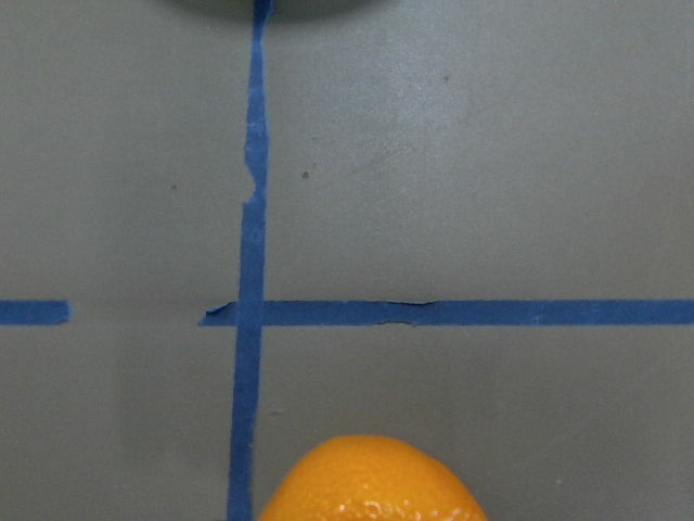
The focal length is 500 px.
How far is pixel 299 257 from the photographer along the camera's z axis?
20.1 cm

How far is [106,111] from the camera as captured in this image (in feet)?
0.707

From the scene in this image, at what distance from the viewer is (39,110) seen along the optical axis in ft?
0.710

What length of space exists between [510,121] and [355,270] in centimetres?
9.1

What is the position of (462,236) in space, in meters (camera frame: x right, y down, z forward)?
(0.046, -0.009, 0.202)

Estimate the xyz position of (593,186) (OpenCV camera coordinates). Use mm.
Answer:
(100, -30, 205)

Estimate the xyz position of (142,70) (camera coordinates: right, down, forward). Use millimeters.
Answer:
(-90, -83, 219)

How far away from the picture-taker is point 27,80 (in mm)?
219

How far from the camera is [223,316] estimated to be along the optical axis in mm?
197

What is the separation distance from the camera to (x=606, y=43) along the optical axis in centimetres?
21.7

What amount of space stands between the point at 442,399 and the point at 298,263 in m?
0.077

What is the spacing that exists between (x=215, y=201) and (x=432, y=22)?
12.3cm

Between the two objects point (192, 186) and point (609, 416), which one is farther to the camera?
point (192, 186)

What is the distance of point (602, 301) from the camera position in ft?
0.641

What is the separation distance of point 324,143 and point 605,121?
118 millimetres

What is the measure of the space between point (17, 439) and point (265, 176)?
0.455 feet

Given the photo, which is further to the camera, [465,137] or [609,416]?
[465,137]

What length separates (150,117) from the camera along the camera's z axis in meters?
0.215

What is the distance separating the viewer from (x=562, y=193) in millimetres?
204

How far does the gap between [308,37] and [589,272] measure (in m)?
0.154
